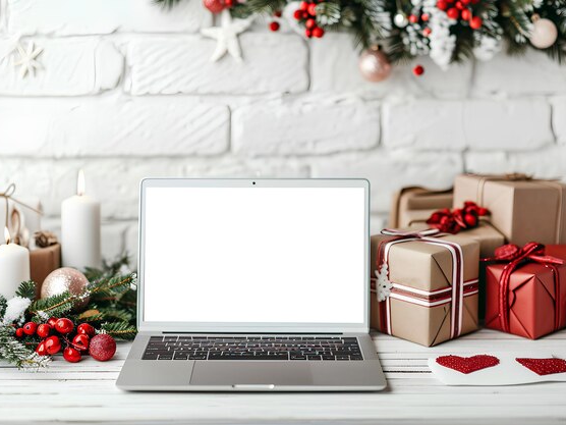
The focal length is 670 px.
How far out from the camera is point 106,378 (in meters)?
0.93

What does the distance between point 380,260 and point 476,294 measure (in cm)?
18

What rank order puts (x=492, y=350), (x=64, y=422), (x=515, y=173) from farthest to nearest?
(x=515, y=173)
(x=492, y=350)
(x=64, y=422)

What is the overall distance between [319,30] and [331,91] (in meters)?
0.13

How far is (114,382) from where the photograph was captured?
0.92 meters

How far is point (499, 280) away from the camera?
1109 millimetres

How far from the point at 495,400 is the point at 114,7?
39.4 inches

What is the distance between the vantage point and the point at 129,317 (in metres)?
1.11

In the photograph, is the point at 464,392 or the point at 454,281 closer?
the point at 464,392

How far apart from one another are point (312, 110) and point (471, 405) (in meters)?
0.71

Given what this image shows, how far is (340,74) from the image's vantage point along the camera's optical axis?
4.50 ft

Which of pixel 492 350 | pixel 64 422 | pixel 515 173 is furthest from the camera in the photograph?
pixel 515 173

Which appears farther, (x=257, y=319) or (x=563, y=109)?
(x=563, y=109)

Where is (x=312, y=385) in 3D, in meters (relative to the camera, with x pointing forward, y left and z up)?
(0.89, -0.04, -0.23)

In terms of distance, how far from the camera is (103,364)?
3.23ft

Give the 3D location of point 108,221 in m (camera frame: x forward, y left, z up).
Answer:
(1.40, 0.36, -0.02)

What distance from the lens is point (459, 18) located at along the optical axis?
132 centimetres

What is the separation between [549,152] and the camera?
142 centimetres

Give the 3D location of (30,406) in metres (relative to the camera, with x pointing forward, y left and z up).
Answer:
(0.85, 0.32, -0.24)

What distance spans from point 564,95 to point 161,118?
32.8 inches

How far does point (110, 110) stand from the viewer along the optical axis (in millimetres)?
1359

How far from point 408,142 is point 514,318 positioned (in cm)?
45

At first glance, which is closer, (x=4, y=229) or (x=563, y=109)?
(x=4, y=229)
